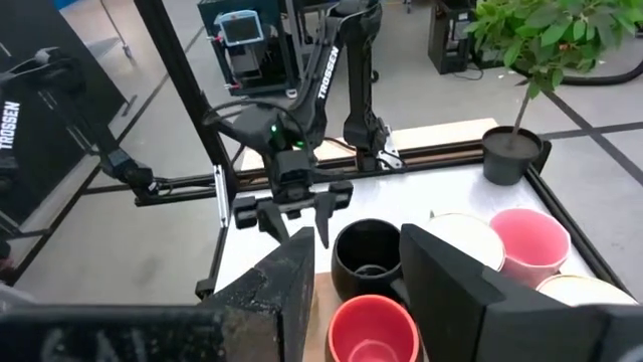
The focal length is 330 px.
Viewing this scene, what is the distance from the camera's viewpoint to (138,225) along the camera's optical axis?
81.28 inches

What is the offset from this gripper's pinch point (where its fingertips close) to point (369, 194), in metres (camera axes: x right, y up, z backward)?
(0.101, -0.011, -0.678)

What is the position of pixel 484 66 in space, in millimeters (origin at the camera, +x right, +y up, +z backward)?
(1363, 973, -2708)

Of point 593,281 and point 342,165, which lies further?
point 342,165

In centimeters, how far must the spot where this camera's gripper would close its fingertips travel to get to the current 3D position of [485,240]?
29.8

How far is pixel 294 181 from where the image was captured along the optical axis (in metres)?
0.477

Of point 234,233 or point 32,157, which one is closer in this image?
point 234,233

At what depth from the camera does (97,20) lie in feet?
13.483

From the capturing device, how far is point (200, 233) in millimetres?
1932

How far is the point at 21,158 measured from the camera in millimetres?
2249

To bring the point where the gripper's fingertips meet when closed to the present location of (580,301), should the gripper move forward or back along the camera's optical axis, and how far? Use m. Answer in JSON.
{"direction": "forward", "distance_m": 0.183}

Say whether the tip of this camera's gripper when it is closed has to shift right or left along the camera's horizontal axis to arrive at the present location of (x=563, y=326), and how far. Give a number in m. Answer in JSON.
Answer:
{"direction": "right", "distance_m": 0.020}

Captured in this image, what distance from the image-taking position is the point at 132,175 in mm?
805

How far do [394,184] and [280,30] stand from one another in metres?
2.226

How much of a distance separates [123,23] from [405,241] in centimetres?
565.2

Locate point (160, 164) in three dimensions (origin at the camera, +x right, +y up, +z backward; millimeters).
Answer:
(-1265, 140, -2504)

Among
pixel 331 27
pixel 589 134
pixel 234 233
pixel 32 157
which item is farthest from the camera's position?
pixel 32 157

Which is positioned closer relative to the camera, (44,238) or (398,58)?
(44,238)

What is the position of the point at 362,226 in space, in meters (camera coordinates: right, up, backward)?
(0.051, -0.058, -0.423)

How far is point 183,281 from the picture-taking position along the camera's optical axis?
1707 mm

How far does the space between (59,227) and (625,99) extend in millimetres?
3907

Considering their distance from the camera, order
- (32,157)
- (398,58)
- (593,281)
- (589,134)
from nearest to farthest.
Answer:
(593,281)
(589,134)
(32,157)
(398,58)

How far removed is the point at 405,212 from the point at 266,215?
0.386m

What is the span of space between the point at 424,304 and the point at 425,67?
3.073 metres

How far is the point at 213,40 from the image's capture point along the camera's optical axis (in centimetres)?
255.9

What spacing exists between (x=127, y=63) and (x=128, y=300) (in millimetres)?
3549

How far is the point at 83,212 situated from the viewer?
2.241 meters
